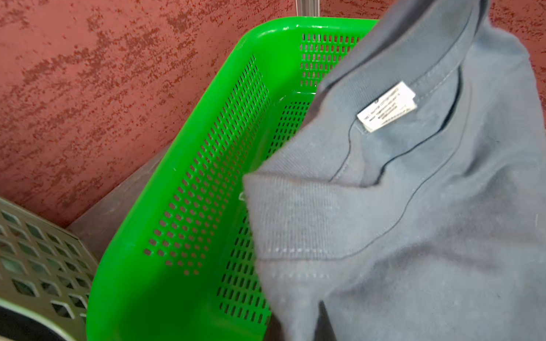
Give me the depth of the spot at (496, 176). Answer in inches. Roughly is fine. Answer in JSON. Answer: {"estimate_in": 6}
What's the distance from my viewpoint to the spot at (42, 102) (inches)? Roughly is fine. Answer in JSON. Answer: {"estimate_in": 11}
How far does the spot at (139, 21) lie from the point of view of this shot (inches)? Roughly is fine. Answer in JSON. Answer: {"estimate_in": 12}
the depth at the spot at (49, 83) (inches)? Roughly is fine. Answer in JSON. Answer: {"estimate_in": 11}
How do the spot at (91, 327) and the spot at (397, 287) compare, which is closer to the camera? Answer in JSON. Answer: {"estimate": "spot at (397, 287)"}
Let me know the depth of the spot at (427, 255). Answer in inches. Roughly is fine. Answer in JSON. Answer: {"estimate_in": 5}
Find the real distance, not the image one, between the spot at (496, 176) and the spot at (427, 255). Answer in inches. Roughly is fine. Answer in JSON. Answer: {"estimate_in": 3}
